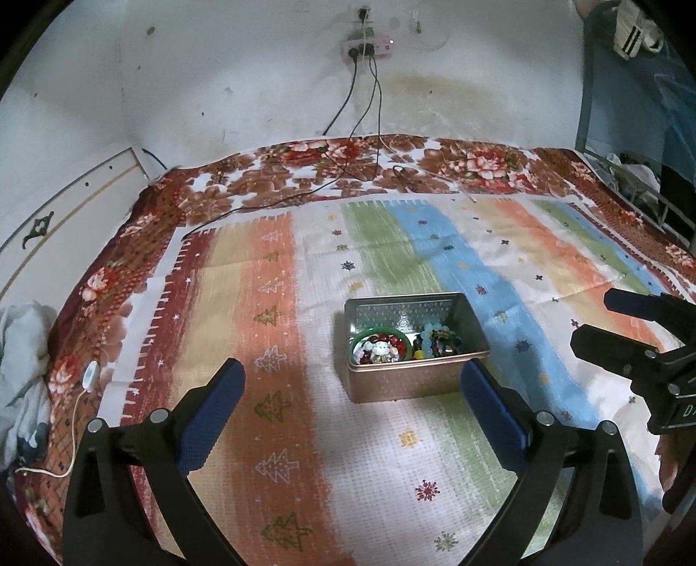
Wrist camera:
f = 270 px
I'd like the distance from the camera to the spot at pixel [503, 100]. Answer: 815 mm
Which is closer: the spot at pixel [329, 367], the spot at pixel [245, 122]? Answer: the spot at pixel [329, 367]
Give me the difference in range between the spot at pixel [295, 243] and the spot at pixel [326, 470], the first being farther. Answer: 299 mm
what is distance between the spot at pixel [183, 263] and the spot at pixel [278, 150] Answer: 615 mm
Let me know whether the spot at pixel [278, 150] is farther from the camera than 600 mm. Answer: yes
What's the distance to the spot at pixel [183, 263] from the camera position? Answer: 472 mm
